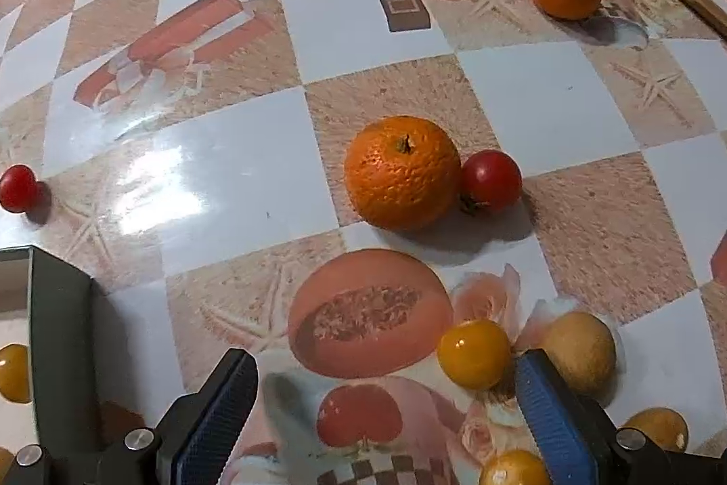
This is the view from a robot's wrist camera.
the red tomato at column 489, row 173 camera distance	5.0 in
the orange at column 403, row 167 - width	1.4 in
